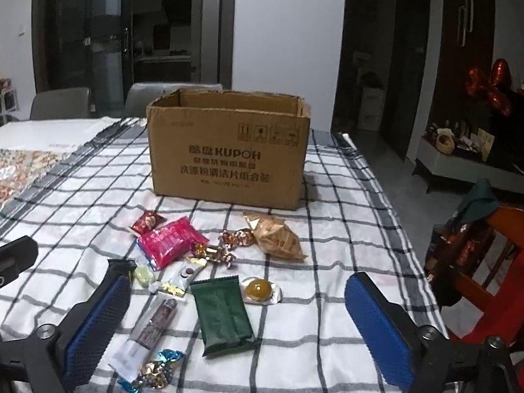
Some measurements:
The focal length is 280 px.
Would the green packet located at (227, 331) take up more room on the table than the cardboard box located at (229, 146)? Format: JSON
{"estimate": "no"}
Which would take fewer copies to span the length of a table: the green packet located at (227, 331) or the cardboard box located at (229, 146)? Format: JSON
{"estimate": "the cardboard box"}
